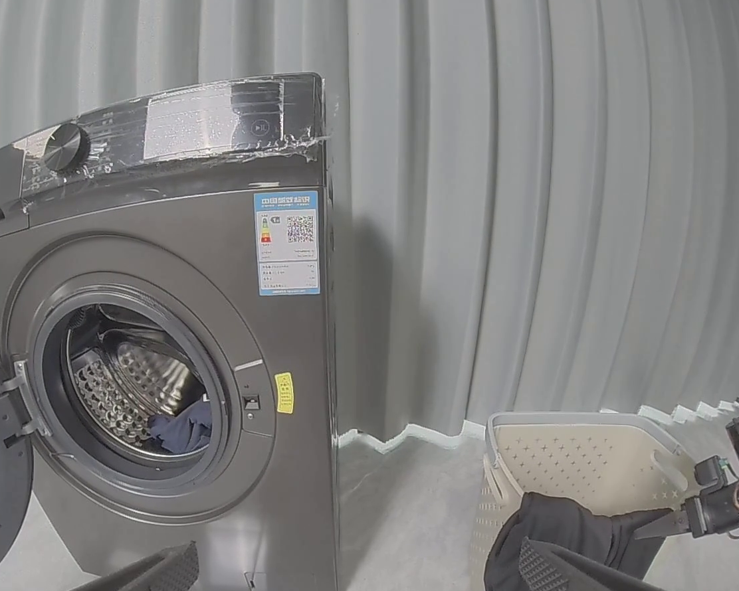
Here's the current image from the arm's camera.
> At what distance from the camera does pixel [329, 252] appear (millimetres)? Tell me briefly.
Somewhere near 386 mm.
> Camera distance of pixel [428, 141] (millimetres)? Tell me briefly.
Looks like 966 mm.
> Tell me how far it is between pixel [117, 457] and pixel [428, 141]. I need it in millimetres. Tell me briefly.
~1052 mm
> Is distance camera to pixel [515, 109] smaller than 2000 mm? (Y/N)
Y
> Which is nearest the camera out of pixel [123, 393] and pixel [117, 457]? Tell me briefly.
Pixel [117, 457] is nearer.
